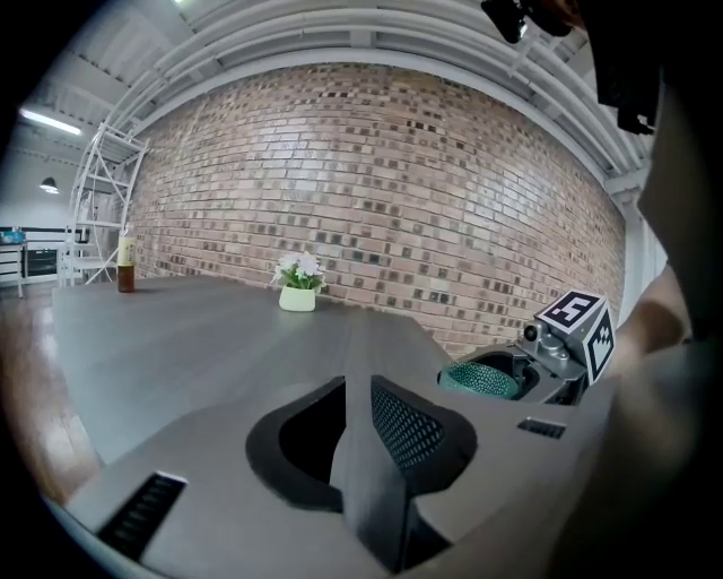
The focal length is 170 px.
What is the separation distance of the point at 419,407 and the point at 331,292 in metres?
0.742

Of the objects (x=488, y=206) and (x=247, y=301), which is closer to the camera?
(x=247, y=301)

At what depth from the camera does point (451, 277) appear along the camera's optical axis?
30.11 inches

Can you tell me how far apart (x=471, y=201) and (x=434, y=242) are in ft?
1.019

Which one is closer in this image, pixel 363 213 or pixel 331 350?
pixel 331 350

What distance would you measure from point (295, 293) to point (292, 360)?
295mm

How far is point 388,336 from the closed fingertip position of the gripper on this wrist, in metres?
0.397

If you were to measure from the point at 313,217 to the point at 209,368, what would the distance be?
28.25 inches

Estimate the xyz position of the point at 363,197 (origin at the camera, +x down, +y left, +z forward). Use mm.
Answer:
(-421, -11, 734)

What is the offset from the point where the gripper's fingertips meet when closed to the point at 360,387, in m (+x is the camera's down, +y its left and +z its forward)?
(0.103, 0.008, 0.137)

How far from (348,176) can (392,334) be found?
28.33 inches

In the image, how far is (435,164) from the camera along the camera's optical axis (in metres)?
0.703

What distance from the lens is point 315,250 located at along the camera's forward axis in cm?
76.7

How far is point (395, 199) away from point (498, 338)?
0.935m

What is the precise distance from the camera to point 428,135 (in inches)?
26.86

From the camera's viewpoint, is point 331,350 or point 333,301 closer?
point 331,350

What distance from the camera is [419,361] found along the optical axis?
1.200 ft

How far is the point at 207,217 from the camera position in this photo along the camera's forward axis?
2.480 ft

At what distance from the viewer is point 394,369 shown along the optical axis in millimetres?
316

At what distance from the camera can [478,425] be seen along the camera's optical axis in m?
0.180

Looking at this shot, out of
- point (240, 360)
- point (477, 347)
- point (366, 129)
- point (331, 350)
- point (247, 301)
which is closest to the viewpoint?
point (240, 360)

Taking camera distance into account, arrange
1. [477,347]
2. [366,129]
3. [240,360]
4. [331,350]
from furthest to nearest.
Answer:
[477,347] > [366,129] > [331,350] > [240,360]

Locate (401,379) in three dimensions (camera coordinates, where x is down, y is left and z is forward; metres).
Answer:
(0.166, -0.074, 0.286)

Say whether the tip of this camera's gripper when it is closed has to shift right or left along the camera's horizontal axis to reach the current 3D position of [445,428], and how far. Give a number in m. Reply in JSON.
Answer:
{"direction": "right", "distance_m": 0.023}

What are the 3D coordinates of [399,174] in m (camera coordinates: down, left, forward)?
(-0.543, -0.183, 0.716)

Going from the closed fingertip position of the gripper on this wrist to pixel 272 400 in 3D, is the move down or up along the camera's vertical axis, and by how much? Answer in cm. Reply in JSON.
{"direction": "down", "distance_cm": 8.9}

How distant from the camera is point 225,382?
17.9cm
